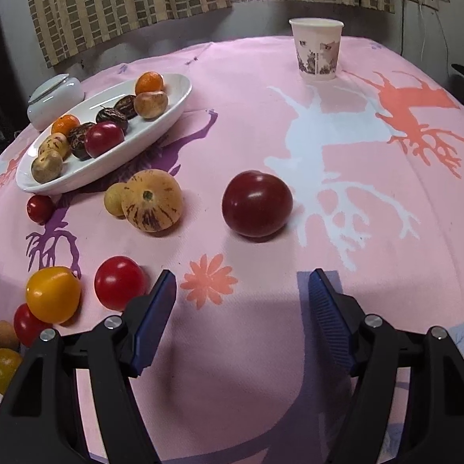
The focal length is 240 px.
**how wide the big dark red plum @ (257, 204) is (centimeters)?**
My estimate is 3.9 cm.

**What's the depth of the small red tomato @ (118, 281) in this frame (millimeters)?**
I'd say 114 mm.

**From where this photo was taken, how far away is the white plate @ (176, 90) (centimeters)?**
It's 28.1 cm away.

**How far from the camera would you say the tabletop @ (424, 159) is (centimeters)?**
15.9 cm, roughly.

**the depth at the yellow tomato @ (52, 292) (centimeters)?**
Maybe 10.7 cm.

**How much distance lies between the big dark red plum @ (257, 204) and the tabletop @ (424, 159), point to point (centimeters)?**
I get 15.3 cm.

